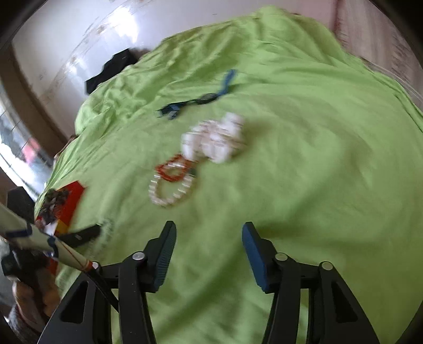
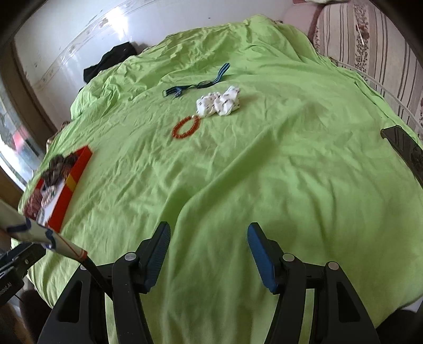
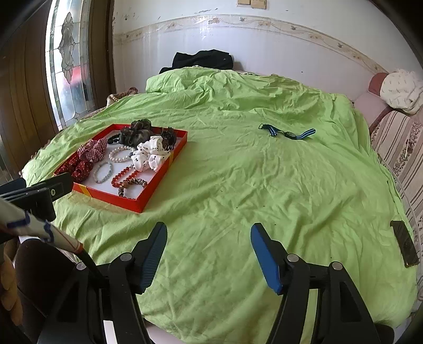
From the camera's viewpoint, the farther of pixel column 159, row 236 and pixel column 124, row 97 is pixel column 124, row 97.
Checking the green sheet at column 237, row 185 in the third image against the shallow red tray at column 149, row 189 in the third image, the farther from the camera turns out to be the green sheet.
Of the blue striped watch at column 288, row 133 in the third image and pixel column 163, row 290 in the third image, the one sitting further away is the blue striped watch at column 288, row 133 in the third image.
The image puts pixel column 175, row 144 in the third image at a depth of forty centimetres.
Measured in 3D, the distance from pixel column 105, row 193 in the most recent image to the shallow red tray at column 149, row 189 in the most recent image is eight centimetres.
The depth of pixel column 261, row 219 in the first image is thirteen centimetres.
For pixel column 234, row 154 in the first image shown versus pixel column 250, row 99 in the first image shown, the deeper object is pixel column 250, row 99 in the first image shown.
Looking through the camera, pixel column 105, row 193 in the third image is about twenty-three centimetres away.
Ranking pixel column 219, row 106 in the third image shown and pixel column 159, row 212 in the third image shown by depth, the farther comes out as pixel column 219, row 106 in the third image shown.
